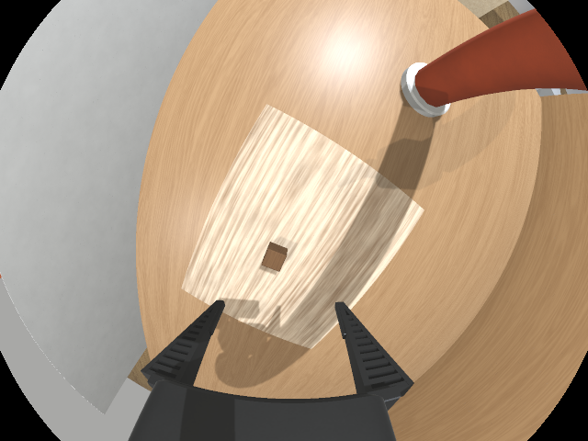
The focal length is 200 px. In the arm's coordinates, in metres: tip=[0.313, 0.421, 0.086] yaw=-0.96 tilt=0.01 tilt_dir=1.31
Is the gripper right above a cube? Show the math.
Cube: pixel (275, 256)
Where the gripper would land: (287, 224)
Offset right in the image ~ -0.017 m
Offset up in the image ~ -0.037 m
Image right, in the arm's axes = (cos(yaw), sin(yaw)) = (cos(-0.96), sin(-0.96)) = (0.574, -0.819)
Image up, in the arm's axes = (-sin(yaw), cos(yaw)) = (0.819, 0.574)
Move = offset right * image right + offset up * image up = -0.017 * (0.574, -0.819) + (-0.037) * (0.819, 0.574) = (-0.040, -0.007) m
New position = tip + move = (0.313, 0.421) + (-0.040, -0.007) = (0.273, 0.414) m
Length of the move = sqrt((-0.040)**2 + (-0.007)**2) = 0.041 m
Lined up (within 0.02 m)? 0.041 >= 0.02, so no
